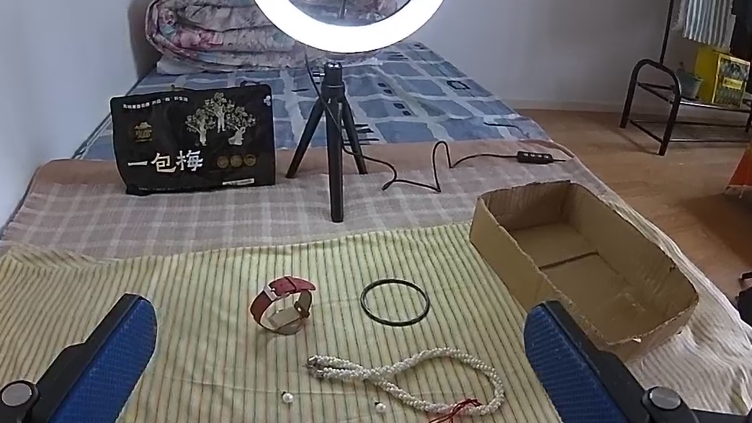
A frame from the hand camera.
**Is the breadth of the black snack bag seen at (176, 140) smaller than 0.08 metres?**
No

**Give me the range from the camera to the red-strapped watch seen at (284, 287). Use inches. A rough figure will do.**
Maybe 15 inches.

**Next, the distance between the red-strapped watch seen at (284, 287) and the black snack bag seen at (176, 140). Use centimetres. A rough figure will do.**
roughly 31 centimetres

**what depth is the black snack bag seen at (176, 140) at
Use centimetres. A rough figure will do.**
Roughly 59 centimetres from the viewpoint.

